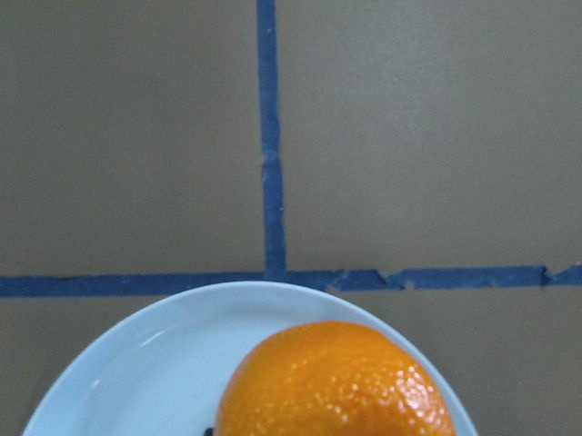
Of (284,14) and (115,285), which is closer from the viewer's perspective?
(115,285)

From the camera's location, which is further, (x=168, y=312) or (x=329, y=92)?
(x=329, y=92)

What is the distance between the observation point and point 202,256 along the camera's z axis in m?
0.213

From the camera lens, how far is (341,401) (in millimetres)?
143

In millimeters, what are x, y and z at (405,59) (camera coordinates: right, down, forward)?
(63, -86, 230)

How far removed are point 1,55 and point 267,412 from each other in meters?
0.233

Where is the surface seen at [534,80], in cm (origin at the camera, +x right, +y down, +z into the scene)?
(13.1, -7.4, 22.6)

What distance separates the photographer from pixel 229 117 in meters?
0.225

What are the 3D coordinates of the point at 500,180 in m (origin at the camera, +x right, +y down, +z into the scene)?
(0.108, -0.019, 0.216)

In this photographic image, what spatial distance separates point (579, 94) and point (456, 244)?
109 millimetres

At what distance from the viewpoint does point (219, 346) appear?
0.205 m

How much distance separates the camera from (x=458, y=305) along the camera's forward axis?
0.205 meters

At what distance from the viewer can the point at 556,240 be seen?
0.210 m

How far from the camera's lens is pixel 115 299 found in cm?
21.3

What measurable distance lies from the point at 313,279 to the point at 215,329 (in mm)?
54

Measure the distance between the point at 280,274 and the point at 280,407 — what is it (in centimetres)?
7.6

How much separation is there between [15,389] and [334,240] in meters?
0.175

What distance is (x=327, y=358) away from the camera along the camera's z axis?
15.4 centimetres

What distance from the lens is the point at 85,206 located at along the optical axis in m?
0.215

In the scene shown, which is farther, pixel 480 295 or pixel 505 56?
pixel 505 56

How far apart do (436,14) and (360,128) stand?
83 mm
